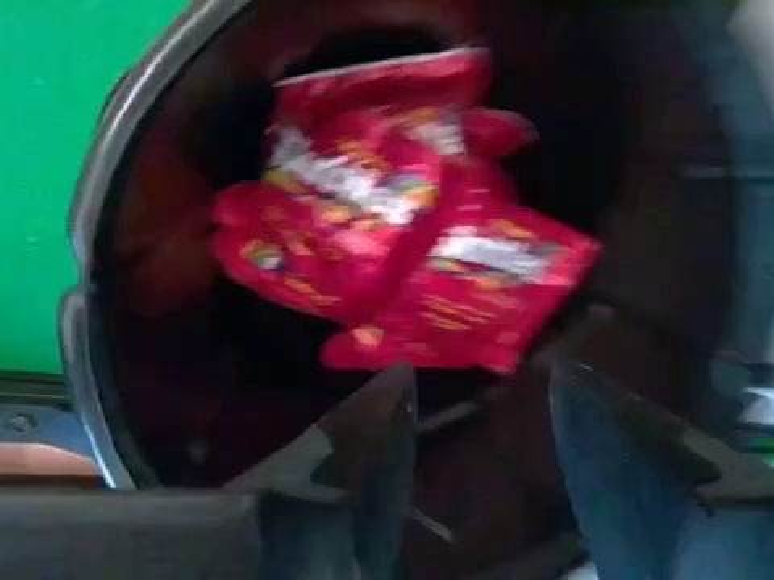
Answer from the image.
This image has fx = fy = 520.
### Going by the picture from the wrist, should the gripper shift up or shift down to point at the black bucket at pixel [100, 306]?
up

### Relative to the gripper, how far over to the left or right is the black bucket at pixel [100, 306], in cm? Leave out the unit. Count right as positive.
-7.4

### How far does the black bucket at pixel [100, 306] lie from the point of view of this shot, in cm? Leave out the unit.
9.6

